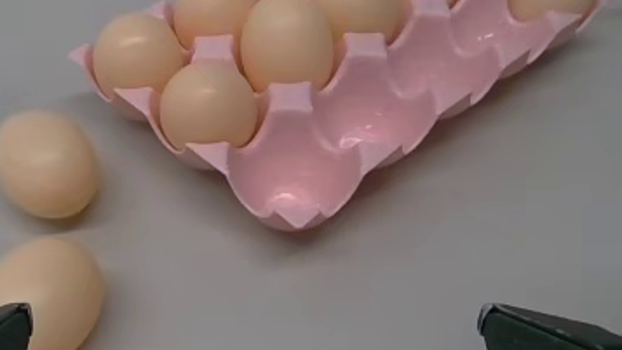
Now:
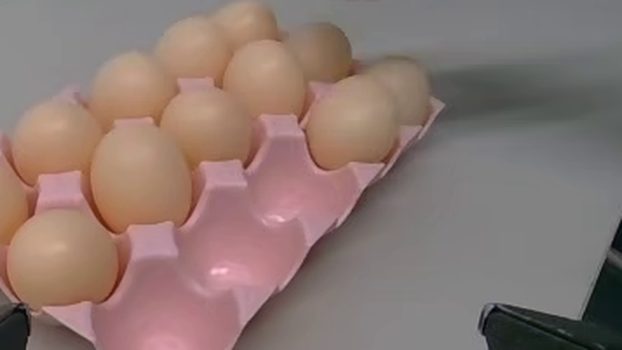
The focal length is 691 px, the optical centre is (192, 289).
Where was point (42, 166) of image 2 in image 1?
[199, 28]
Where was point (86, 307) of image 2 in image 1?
[224, 147]
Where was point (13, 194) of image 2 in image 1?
[170, 51]
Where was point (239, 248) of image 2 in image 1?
[372, 116]
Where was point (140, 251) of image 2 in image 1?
[277, 104]
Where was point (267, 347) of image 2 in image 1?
[387, 208]
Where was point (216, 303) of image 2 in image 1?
[343, 157]
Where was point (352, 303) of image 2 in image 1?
[478, 180]
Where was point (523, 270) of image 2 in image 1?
out of view
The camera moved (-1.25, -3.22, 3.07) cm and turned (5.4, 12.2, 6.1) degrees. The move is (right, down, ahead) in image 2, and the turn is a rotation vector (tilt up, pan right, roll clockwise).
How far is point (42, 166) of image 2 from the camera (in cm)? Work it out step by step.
Same point in image 1: (199, 28)
Lens distortion: small
Without the rotation = (199, 28) rotated by (-5.4, -12.2, -6.1) degrees = (28, 103)
Disparity in y = 103 - 166 = -63 px
Pixels from centre = 103 - 289 = -186 px
Depth = (focal length × move down - pixels from centre × move ahead) / disparity = (691 × (-3.22) - (-186) × 3.07) / (-63) = (-2225.02 - (-571.02)) / (-63) = -1654 / (-63) = 26.3 cm
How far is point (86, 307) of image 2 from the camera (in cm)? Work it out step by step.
Same point in image 1: (224, 147)
Lens distortion: small
Without the rotation = (224, 147) rotated by (-5.4, -12.2, -6.1) degrees = (65, 218)
Disparity in y = 218 - 307 = -89 px
Pixels from centre = 218 - 289 = -71 px
Depth = (focal length × move down - pixels from centre × move ahead) / disparity = (691 × (-3.22) - (-71) × 3.07) / (-89) = (-2225.02 - (-217.97)) / (-89) = -2007.05 / (-89) = 22.6 cm
